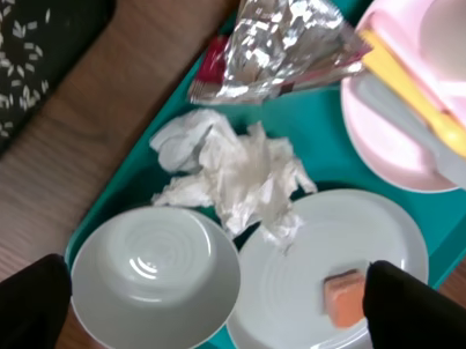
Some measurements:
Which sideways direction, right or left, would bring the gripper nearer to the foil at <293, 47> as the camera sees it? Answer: Right
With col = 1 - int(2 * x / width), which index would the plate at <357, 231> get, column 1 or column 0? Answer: Column 0
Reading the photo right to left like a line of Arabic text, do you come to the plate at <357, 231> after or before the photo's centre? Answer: Before
